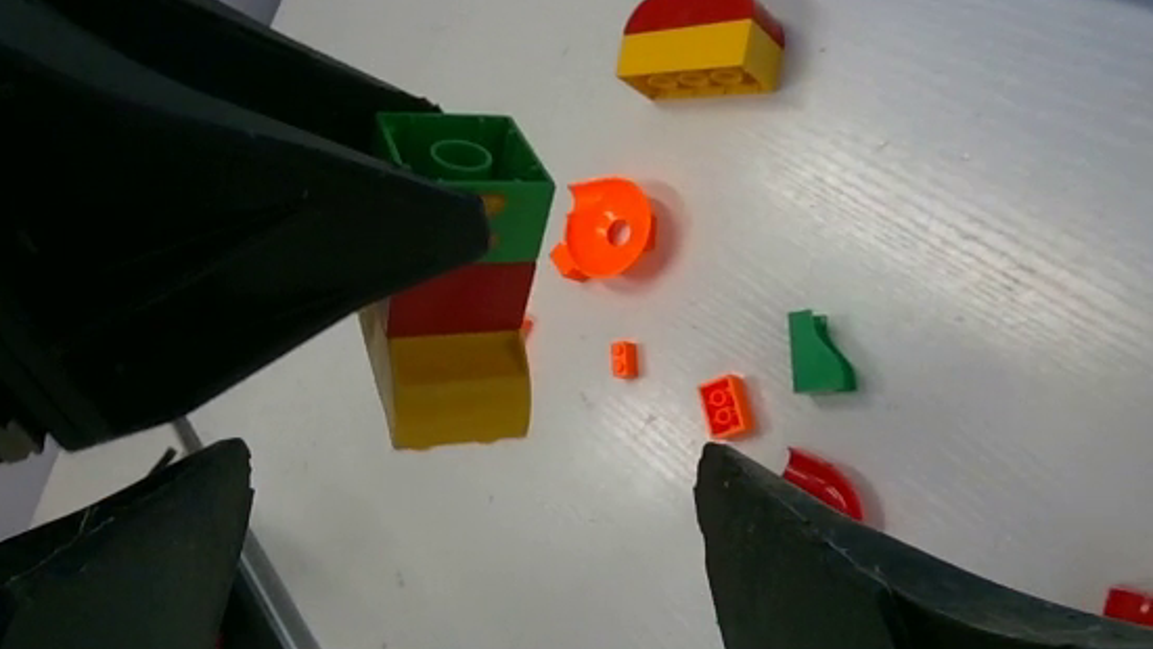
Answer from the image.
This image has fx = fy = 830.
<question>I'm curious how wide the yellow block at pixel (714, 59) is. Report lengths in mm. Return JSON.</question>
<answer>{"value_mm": 31}</answer>
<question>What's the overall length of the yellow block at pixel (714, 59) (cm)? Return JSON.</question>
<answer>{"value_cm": 7.0}</answer>
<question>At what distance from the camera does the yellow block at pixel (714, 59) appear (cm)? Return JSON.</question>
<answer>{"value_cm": 33.8}</answer>
